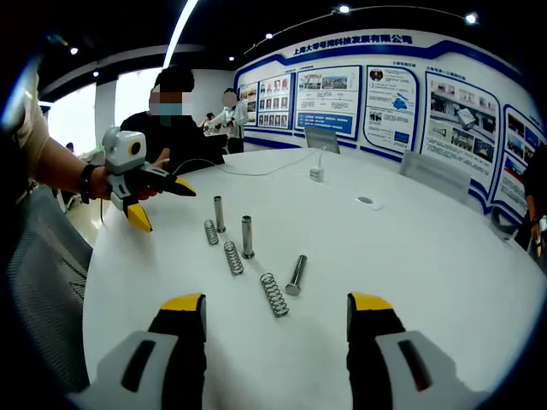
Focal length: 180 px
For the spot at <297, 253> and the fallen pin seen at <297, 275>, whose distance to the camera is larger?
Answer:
spot at <297, 253>
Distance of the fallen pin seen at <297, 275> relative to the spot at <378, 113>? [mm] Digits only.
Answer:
2234
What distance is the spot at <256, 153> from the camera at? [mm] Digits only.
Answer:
896
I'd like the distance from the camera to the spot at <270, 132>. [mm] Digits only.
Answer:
3365
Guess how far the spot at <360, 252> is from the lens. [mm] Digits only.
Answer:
250
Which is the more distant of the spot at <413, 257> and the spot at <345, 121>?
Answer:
spot at <345, 121>
